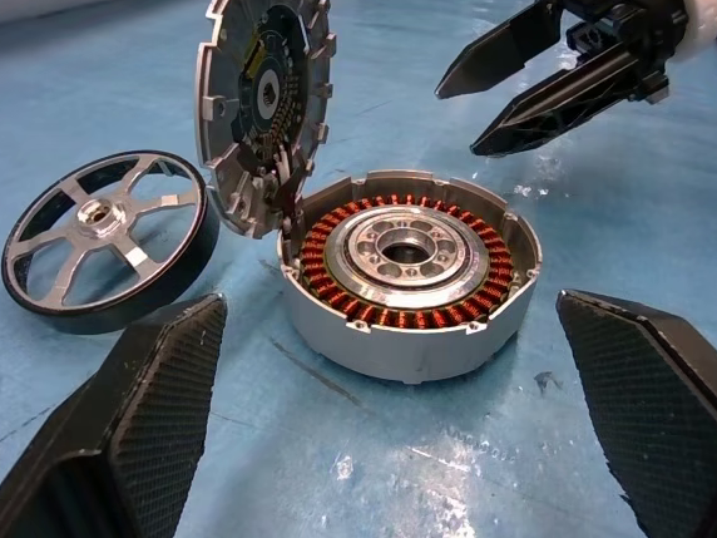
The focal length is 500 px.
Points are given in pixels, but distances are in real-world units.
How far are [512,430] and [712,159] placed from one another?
9.62 inches

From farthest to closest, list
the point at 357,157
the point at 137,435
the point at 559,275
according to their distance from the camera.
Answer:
1. the point at 357,157
2. the point at 559,275
3. the point at 137,435

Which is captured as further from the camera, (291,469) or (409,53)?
(409,53)

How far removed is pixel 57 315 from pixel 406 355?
0.397 feet

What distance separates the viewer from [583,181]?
269 mm

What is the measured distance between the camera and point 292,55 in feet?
0.532

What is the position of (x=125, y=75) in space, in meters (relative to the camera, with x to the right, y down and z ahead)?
(-0.185, -0.154, 0.388)

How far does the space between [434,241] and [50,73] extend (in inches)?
14.86

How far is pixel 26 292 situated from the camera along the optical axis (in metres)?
0.181

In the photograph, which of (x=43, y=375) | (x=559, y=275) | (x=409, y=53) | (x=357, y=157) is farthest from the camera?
(x=409, y=53)

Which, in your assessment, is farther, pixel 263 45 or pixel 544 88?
pixel 544 88

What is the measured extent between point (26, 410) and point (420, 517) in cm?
12.6

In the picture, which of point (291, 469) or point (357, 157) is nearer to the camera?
point (291, 469)

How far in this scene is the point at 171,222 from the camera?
0.768 ft

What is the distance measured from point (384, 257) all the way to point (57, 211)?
0.148 m

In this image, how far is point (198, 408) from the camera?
88 millimetres

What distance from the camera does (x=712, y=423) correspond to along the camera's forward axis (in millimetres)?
61

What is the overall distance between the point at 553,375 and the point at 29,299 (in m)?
0.187

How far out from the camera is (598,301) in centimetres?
8.9

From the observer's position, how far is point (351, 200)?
211mm

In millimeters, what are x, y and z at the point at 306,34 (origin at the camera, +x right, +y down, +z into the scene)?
(-17, -78, 164)

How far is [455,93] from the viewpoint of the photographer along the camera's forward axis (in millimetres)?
257

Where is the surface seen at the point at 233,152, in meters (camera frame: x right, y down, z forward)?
(-0.034, -0.031, 0.133)
